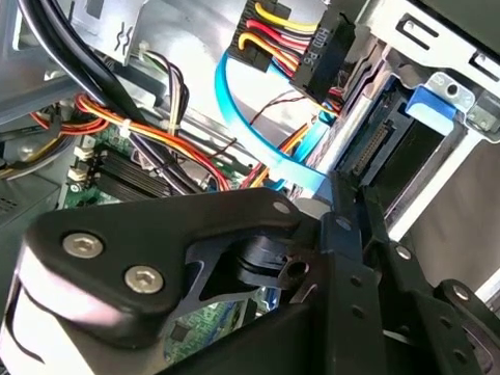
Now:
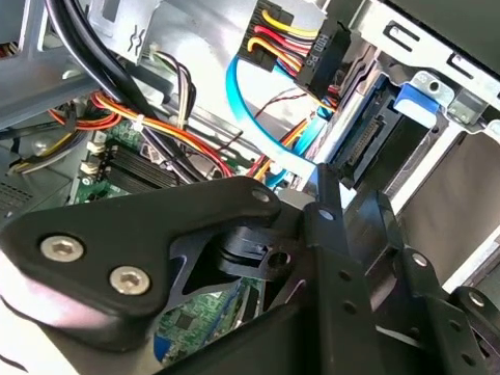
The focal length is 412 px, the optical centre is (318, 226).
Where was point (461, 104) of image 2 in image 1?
[481, 109]
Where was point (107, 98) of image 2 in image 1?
[91, 101]
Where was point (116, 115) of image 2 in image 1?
[103, 120]
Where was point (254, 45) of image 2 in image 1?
[246, 41]
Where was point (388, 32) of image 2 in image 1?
[402, 27]
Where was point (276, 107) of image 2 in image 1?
[275, 110]
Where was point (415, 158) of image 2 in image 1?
[428, 168]
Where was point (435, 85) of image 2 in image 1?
[453, 88]
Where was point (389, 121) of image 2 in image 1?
[399, 126]
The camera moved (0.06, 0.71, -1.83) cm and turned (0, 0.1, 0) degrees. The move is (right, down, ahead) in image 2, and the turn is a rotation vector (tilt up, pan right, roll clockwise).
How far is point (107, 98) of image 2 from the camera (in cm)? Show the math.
In image 1: (91, 101)
Lens distortion: small
Without the rotation = (91, 101) rotated by (0, -0.1, 0) degrees = (90, 101)
Disparity in x = 90 - 107 = -17 px
Pixels from centre = 90 - 318 = -228 px
Depth = (focal length * move right - pixels from centre * move ahead) / disparity = (412 * 0.06 - (-228) * (-1.83)) / (-17) = (24.72 - 417.24) / (-17) = -392.52 / (-17) = 23.1 cm
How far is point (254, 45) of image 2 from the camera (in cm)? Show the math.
In image 1: (246, 41)
Lens distortion: small
Without the rotation = (246, 41) rotated by (0, -0.1, 0) degrees = (245, 41)
Disparity in x = 245 - 254 = -9 px, too small to triangulate
Depth ~ 15.6 cm
